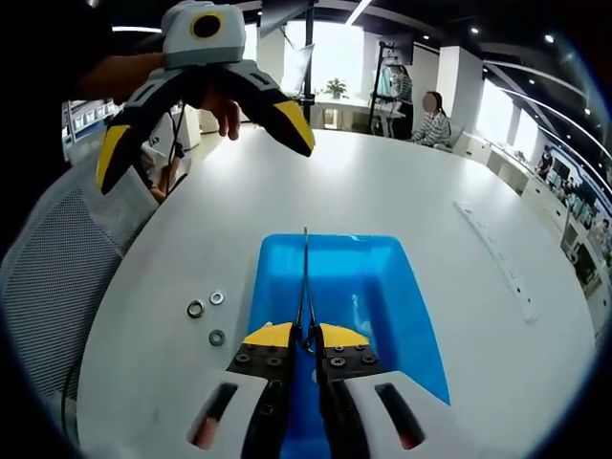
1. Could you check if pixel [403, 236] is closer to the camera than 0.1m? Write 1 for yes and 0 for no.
0
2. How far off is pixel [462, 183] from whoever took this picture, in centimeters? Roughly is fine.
Pixel [462, 183] sits about 44cm away.
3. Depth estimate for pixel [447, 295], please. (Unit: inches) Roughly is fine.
7in, roughly.
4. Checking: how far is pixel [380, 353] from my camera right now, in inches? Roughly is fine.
Around 6in.
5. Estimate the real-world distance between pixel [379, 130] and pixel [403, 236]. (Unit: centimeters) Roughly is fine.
That's roughly 228cm.
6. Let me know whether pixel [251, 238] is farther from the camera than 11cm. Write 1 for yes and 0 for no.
1
